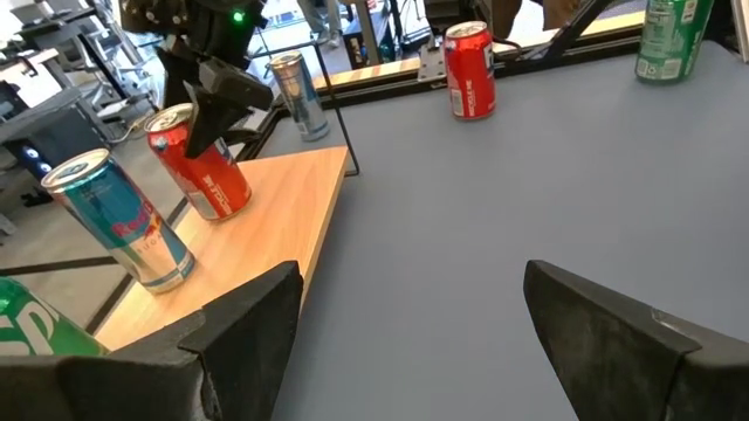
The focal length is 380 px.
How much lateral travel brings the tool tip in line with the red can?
left: 19.5 cm

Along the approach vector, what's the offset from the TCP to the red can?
around 29.2 cm

